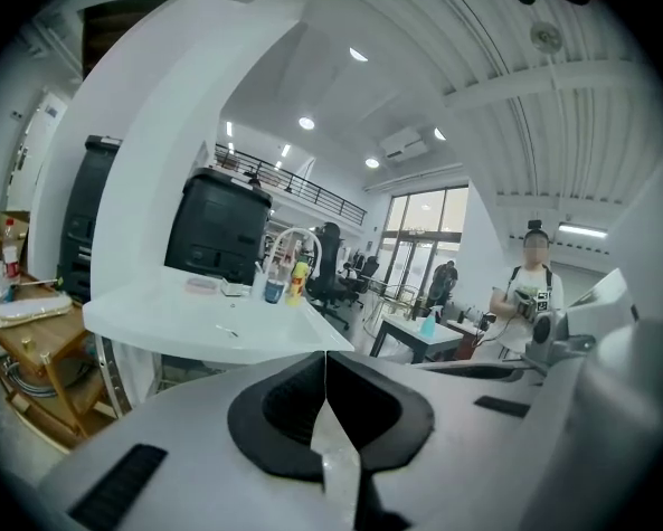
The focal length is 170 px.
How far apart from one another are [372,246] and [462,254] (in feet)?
11.55

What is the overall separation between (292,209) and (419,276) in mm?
4925

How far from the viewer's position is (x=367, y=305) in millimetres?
3446

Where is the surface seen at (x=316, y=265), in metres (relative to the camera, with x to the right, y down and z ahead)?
(-0.063, 0.000, 0.727)

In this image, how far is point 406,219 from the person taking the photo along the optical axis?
6.09 meters

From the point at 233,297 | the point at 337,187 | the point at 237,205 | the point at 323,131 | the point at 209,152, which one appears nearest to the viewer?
the point at 233,297

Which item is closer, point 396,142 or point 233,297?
point 233,297

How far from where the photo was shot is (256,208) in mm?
985

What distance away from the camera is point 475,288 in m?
3.31

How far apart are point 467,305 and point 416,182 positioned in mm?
4344

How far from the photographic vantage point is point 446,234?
4703mm

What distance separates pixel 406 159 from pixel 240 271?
630.5 cm

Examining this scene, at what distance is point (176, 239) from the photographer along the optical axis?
70.8 centimetres

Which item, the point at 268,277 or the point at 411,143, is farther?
the point at 411,143

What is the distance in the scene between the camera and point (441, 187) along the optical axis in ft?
16.22

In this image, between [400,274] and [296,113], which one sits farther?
[400,274]

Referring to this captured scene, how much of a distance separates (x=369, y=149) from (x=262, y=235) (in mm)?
5880

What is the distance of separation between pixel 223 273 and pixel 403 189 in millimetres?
6885

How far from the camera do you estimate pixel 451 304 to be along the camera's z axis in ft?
12.06

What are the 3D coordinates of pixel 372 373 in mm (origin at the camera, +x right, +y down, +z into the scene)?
(20, 52, 72)

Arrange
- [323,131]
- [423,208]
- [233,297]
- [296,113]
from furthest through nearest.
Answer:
[423,208] → [323,131] → [296,113] → [233,297]

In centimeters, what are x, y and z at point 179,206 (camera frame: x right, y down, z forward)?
(-85.2, -34.1, 72.2)

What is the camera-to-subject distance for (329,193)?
6.32m
